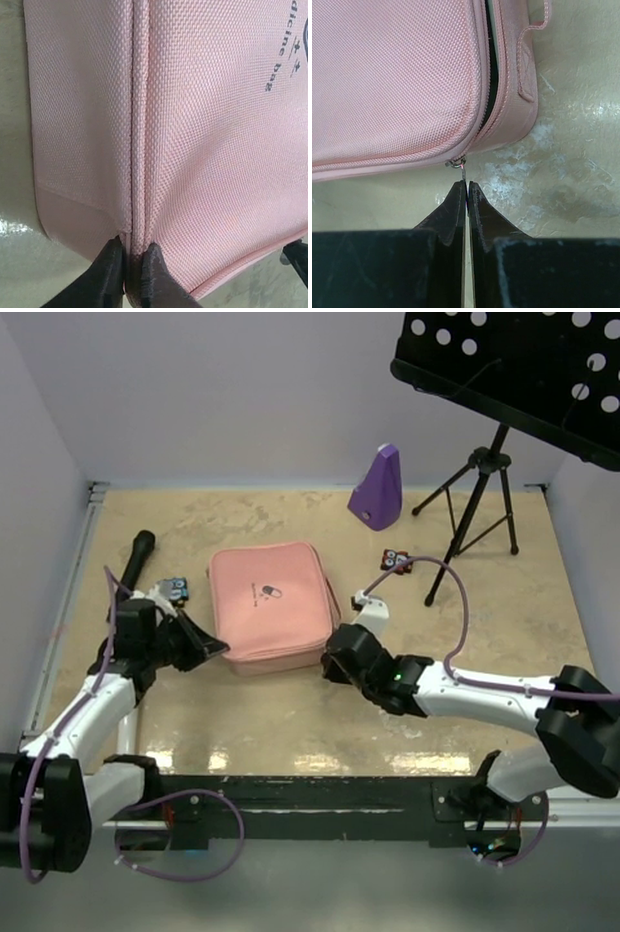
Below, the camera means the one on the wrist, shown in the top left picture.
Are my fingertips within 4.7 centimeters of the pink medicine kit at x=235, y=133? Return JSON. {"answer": false}
